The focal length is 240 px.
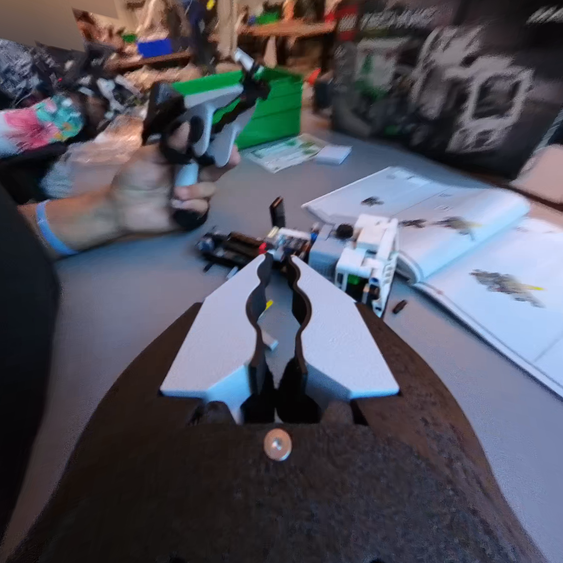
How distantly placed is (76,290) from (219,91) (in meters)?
0.269

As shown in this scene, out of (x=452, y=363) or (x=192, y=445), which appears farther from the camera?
(x=452, y=363)

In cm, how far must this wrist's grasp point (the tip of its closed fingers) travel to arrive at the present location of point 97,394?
18.8

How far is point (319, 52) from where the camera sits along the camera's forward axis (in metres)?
4.693

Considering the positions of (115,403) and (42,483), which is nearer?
(115,403)

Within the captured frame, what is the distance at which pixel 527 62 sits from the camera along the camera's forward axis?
0.263m

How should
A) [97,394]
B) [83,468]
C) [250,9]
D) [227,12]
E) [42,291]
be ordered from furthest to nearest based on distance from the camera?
[250,9] → [227,12] → [42,291] → [97,394] → [83,468]

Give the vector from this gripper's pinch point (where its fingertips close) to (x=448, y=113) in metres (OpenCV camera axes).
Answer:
(0.243, -0.230, 0.191)

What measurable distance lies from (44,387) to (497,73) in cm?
57.7

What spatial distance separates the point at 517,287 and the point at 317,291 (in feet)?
0.741

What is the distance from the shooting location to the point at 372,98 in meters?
0.418

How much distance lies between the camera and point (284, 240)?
23.5 centimetres

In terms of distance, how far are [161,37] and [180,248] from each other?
2806 millimetres

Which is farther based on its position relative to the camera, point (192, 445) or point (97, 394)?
point (97, 394)

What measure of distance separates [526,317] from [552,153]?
0.356 metres

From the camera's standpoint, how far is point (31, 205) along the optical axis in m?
0.285

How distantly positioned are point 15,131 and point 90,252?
0.791 metres

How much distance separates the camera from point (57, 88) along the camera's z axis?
30.38 inches

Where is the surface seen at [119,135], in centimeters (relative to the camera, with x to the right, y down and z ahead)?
(-39.8, -35.8, 58.0)

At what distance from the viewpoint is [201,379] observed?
0.219ft

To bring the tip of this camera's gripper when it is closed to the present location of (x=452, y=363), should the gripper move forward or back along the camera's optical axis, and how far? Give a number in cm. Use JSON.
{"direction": "forward", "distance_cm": 2.7}

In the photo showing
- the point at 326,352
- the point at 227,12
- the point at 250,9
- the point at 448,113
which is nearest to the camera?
the point at 326,352

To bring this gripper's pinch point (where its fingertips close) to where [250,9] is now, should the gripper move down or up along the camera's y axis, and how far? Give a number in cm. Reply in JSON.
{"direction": "up", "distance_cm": 541.4}

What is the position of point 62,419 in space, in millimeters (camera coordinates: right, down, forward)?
(-169, 107, 183)

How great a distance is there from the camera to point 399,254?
8.91 inches

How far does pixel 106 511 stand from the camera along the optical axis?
4.1 cm

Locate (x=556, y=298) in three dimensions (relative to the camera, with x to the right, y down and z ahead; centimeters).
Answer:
(23.5, 1.4, 20.2)
